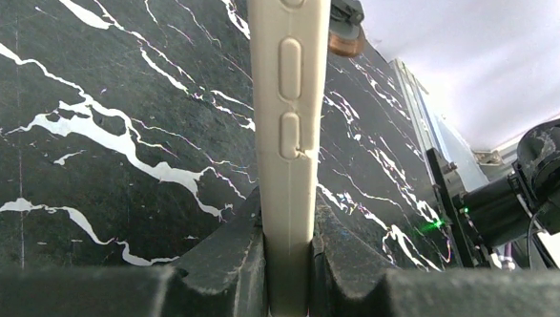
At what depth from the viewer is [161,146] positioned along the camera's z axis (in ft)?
0.543

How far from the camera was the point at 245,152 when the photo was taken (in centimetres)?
20.6

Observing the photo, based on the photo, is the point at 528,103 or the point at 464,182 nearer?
the point at 464,182

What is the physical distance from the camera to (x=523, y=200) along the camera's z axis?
0.385 metres

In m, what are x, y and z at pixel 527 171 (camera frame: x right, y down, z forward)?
(0.237, 0.012, 0.385)

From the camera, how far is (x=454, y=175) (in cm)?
50.1

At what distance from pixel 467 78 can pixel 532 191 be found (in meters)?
0.314

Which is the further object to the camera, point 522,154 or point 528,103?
point 528,103

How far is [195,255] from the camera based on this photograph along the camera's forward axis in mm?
88

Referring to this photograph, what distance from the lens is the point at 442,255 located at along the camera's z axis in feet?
1.124

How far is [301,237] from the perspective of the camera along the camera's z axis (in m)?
0.098

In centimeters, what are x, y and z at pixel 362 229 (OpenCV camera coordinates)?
(5.3, 4.5, 25.9)

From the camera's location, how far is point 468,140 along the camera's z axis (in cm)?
74.0

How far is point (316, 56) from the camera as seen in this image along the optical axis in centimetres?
6.9

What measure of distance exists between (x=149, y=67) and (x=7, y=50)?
0.191 ft

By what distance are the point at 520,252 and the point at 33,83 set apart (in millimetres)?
596

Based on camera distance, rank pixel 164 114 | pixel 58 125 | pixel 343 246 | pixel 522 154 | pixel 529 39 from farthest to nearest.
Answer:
1. pixel 529 39
2. pixel 522 154
3. pixel 164 114
4. pixel 58 125
5. pixel 343 246

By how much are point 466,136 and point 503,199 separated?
35.8 centimetres

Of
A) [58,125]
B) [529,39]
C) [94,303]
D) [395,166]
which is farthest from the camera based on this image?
[529,39]

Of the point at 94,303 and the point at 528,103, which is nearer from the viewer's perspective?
the point at 94,303

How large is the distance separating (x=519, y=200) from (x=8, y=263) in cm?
41.3

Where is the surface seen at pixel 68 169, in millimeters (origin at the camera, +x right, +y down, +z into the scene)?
(-66, 3, 130)

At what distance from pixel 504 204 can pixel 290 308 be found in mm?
365
